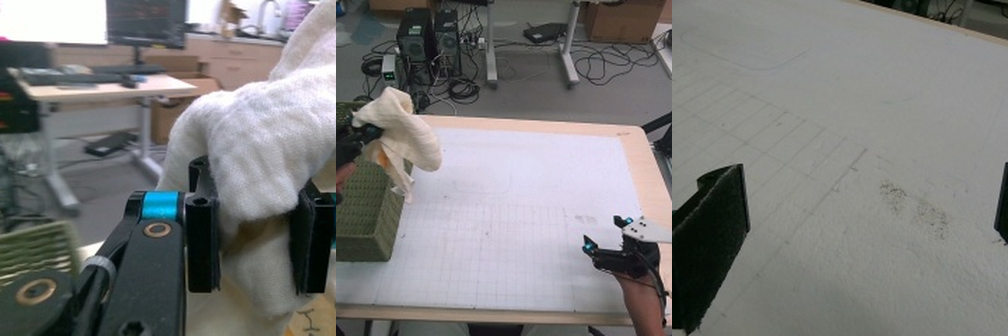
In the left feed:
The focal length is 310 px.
[request] need distance point (250, 236) to point (154, 10)
Answer in m. Digits only.
[reply] 1.94
[request] Compared with point (217, 56), is point (300, 244) farther from the camera?
[reply] No.
[request] how far away is point (91, 78) from the camera in this shot
Answer in m. Digits only.
[reply] 1.64
[request] Am I right that point (2, 69) is closer to the camera than point (154, 10), or not?
[reply] No.
